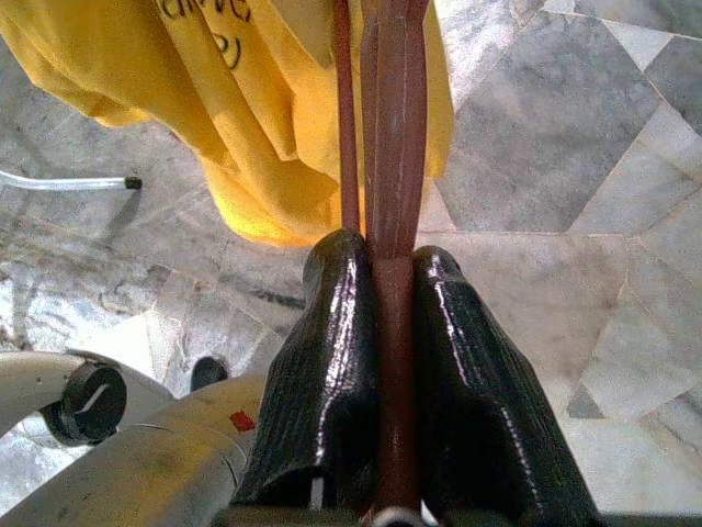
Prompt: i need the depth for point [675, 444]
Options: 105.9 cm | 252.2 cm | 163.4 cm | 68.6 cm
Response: 68.6 cm

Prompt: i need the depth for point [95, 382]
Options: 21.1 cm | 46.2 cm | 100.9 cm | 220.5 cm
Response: 46.2 cm

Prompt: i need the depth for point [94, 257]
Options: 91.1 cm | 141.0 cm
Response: 91.1 cm

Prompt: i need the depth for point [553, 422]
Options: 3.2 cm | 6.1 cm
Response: 6.1 cm

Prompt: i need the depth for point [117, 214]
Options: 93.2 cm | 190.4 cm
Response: 93.2 cm

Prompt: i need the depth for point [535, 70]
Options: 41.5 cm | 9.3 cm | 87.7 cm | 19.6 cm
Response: 87.7 cm

